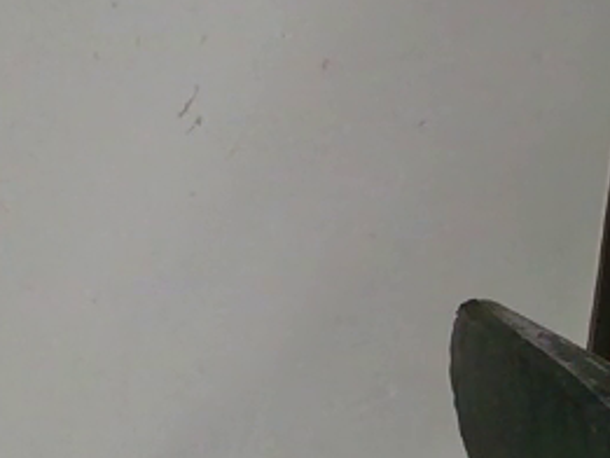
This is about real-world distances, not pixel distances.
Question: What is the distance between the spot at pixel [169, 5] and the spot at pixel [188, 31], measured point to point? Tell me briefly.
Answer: Straight line: 0.9 centimetres.

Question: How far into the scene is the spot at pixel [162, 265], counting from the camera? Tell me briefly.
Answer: Around 27.9 centimetres.

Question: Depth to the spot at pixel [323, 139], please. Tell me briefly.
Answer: 27.7 centimetres.

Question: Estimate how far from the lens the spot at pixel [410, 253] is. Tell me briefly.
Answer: 28.3 centimetres, roughly.

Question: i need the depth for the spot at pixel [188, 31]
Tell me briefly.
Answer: It's about 27.0 centimetres away.

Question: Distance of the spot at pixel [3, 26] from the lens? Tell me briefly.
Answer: The depth is 26.7 centimetres.

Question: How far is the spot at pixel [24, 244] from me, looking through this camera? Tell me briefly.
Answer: The depth is 27.6 centimetres.

